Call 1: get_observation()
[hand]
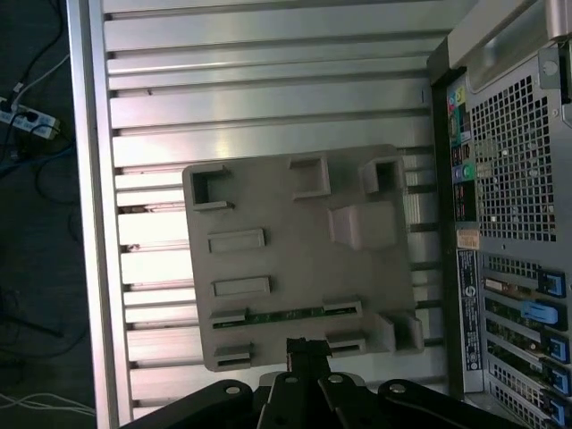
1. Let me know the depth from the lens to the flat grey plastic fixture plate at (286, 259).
Approximately 35 cm.
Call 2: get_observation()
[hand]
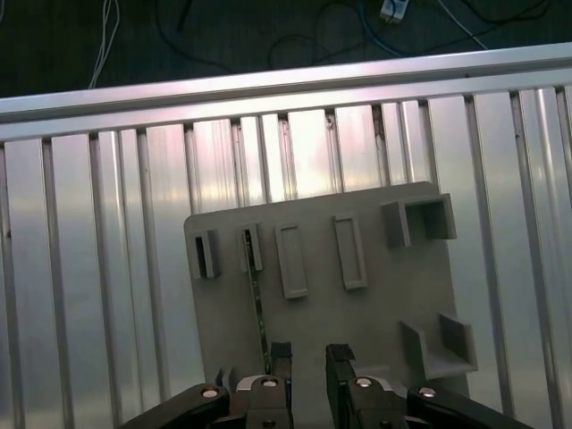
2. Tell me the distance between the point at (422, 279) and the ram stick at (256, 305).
Approximately 13 cm.
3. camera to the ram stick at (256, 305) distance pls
Approximately 28 cm.
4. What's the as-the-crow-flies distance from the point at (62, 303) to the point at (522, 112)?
Approximately 42 cm.
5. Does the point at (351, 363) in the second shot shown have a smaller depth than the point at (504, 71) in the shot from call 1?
Yes.
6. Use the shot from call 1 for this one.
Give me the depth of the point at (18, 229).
Approximately 117 cm.
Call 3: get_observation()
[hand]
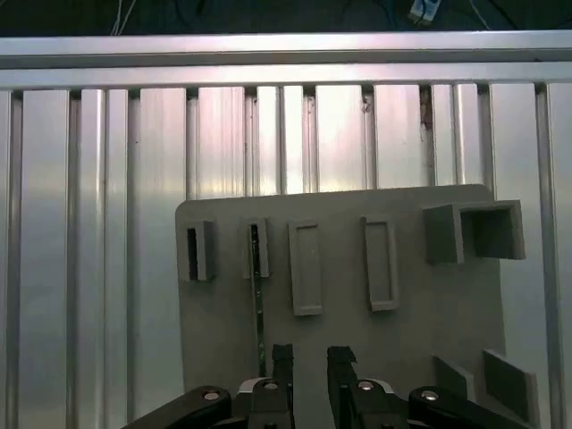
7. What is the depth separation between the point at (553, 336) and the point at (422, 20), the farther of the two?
Approximately 85 cm.
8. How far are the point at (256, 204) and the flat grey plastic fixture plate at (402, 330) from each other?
Approximately 12 cm.
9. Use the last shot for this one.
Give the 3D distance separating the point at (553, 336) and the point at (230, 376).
Approximately 21 cm.
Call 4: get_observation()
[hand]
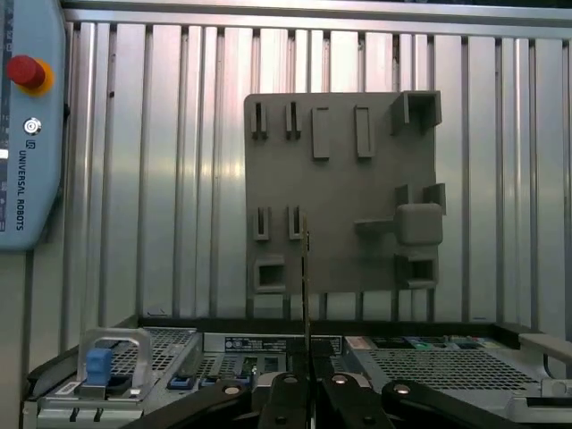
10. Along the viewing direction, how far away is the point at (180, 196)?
Approximately 39 cm.
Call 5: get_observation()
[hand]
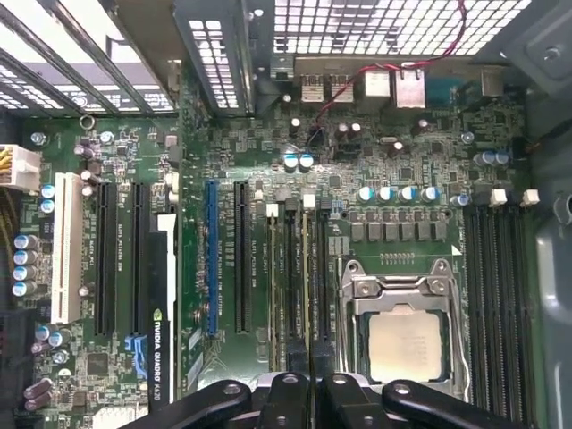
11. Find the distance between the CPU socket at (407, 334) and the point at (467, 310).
Approximately 4 cm.
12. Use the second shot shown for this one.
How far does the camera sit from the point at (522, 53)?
Approximately 30 cm.
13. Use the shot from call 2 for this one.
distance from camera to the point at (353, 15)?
Approximately 115 cm.
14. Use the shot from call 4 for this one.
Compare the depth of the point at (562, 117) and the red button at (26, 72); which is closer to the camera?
The red button at (26, 72).
